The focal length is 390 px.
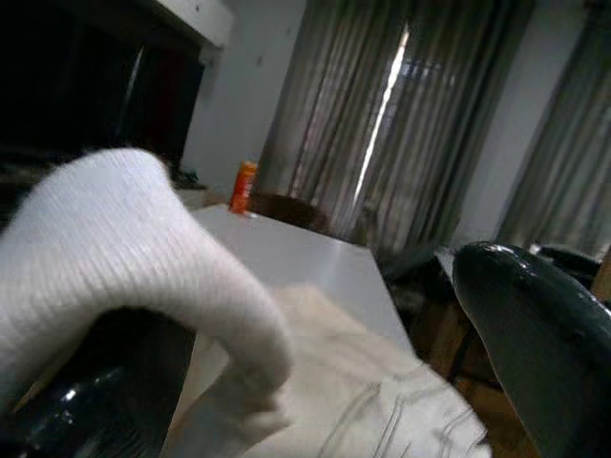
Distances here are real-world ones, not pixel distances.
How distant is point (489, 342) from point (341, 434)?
1.059 ft

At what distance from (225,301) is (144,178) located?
0.084ft

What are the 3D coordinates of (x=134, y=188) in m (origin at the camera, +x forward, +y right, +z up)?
(0.066, -0.029, 0.006)

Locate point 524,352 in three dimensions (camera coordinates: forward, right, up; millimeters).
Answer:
(74, 43, -25)

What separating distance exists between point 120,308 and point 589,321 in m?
0.077

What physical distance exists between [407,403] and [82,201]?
484 mm

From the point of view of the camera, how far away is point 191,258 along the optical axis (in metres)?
0.062

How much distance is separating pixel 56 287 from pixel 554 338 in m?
0.081

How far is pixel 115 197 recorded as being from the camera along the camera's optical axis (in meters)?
0.063

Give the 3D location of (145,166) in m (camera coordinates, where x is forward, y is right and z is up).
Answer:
(0.069, -0.029, 0.010)

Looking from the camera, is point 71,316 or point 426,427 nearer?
point 71,316

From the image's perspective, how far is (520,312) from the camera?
0.245 ft

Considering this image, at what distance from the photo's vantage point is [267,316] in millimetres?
74

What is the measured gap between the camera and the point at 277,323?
3.08 inches

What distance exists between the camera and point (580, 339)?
6.2 cm

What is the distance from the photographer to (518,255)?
0.084 m

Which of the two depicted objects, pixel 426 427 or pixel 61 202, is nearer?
pixel 61 202

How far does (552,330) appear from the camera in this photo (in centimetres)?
6.7

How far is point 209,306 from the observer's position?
6.5 centimetres

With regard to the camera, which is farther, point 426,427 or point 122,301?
point 426,427
